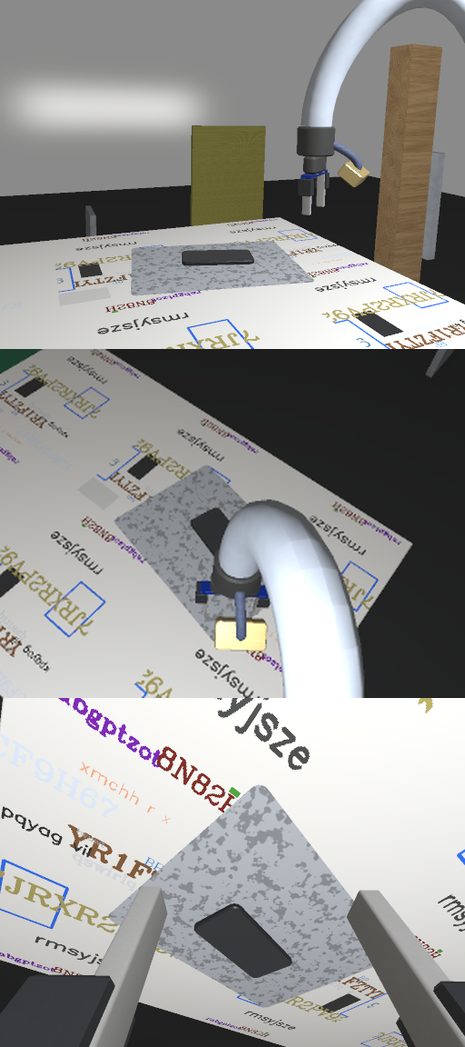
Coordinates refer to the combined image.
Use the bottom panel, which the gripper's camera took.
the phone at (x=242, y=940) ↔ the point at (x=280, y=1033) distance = 13.4in.
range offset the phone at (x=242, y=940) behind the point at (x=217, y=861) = 2.4in.
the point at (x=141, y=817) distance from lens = 7.8in.
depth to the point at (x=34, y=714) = 6.1in.
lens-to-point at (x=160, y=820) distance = 7.8in.
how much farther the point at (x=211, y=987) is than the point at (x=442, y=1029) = 12.6in.
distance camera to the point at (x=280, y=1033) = 18.9in.
